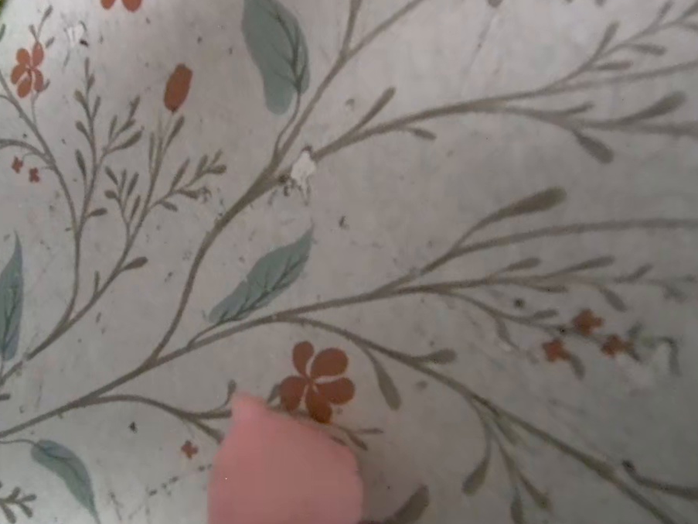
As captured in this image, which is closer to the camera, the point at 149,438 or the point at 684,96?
the point at 684,96

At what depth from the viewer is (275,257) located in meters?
0.106

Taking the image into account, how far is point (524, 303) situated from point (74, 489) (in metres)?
0.111

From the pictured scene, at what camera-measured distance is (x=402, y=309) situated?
9.9 centimetres

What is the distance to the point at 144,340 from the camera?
0.114 meters

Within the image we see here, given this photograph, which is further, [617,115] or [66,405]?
[66,405]

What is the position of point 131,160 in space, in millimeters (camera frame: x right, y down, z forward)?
(-51, -22, 116)

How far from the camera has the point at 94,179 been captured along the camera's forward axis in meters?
0.118

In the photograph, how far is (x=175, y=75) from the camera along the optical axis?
0.113 meters

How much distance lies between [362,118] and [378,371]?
45 mm

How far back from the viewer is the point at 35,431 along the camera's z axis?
12.2cm

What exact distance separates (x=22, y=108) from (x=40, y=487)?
9.2 cm

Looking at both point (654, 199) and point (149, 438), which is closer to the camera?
point (654, 199)

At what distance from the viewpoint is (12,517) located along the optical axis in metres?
0.124

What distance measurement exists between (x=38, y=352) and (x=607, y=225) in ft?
0.418

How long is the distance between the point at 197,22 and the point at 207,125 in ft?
0.068

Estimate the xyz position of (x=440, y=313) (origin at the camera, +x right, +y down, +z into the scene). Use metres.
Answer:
(0.015, 0.009, 0.097)

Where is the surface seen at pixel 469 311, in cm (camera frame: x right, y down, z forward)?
(2.0, 0.8, 9.6)

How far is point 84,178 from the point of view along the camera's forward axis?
0.119 metres

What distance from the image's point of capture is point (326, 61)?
10.4 cm

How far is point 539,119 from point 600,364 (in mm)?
39
